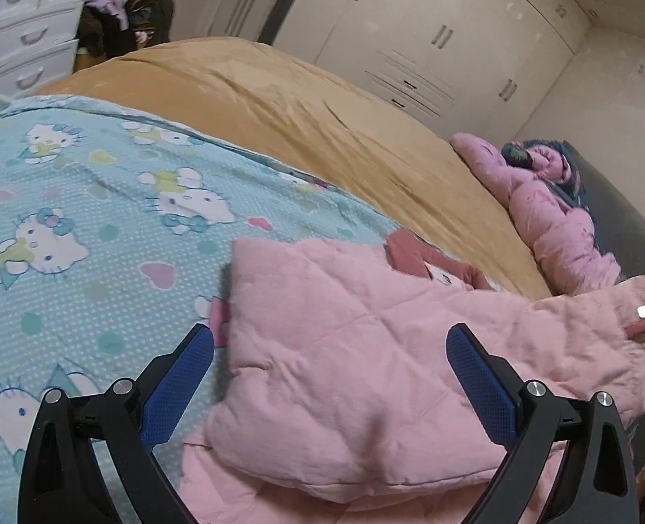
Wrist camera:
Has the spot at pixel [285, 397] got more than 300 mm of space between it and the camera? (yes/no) no
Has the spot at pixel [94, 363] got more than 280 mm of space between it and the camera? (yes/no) no
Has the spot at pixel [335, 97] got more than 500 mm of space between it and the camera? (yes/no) yes
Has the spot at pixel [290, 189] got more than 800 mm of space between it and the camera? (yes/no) no
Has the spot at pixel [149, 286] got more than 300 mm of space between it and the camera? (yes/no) no
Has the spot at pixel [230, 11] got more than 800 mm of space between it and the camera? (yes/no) yes
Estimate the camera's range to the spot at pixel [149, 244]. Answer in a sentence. It's about 242 mm away.
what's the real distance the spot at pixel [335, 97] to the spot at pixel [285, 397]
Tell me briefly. Approximately 1031 mm.
